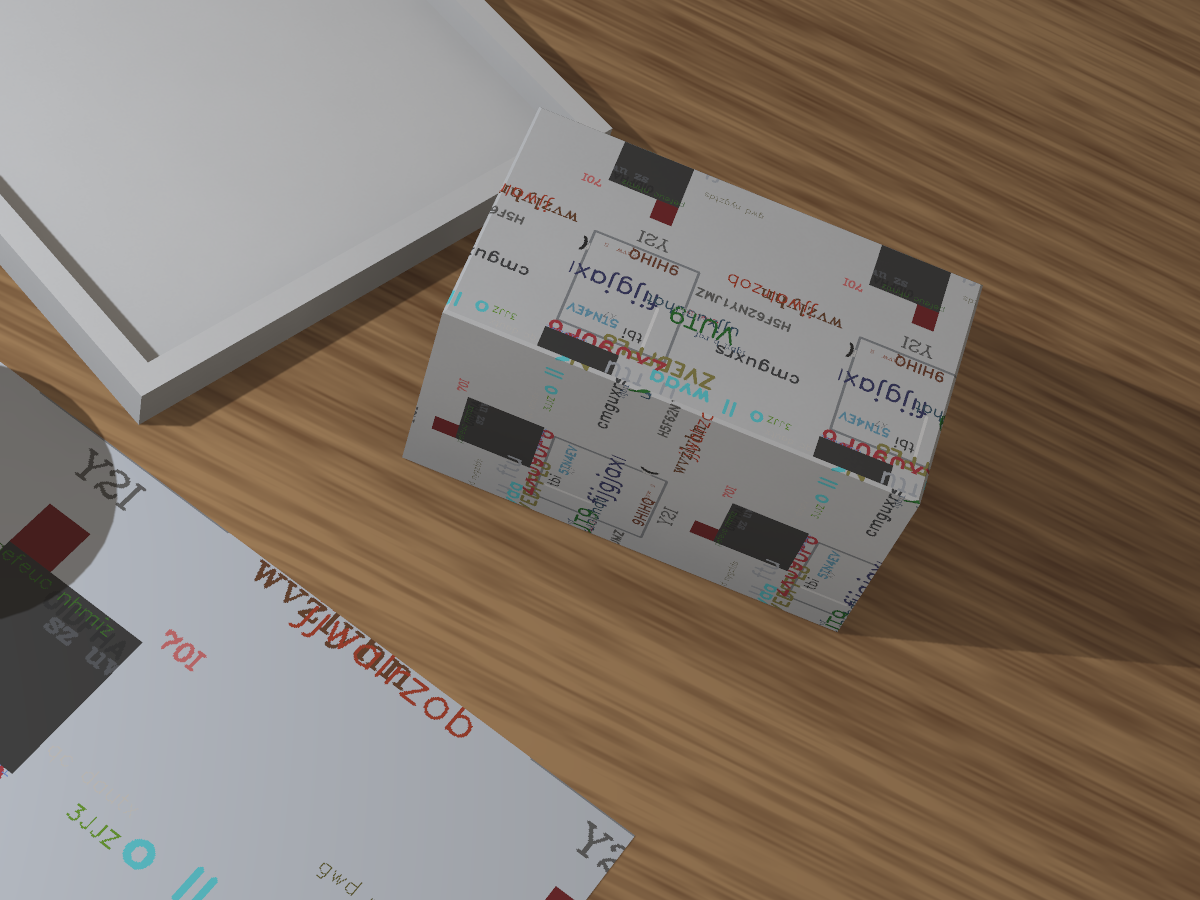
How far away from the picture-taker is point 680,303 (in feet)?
1.901

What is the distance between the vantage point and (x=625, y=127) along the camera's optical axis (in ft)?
2.296

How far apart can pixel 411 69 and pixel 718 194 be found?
13.3cm

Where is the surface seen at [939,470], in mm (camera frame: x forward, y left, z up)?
(656, -97, -6)

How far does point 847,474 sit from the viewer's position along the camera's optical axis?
1.847 feet

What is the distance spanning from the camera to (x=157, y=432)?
606 mm

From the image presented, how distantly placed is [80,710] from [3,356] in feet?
0.347

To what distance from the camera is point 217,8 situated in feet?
2.249

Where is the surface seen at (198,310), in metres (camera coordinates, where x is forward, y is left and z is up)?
(0.626, 0.109, 0.038)

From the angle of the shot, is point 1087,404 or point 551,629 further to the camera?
point 1087,404

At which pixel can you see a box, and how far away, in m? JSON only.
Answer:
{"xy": [693, 371], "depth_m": 0.569}

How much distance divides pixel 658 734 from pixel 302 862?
0.323 feet

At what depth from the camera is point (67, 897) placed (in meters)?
0.533

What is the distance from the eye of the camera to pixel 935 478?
0.654 m

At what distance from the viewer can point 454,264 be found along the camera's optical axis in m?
0.657

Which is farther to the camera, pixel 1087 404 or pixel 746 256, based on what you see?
pixel 1087 404

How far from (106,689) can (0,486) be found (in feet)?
0.208
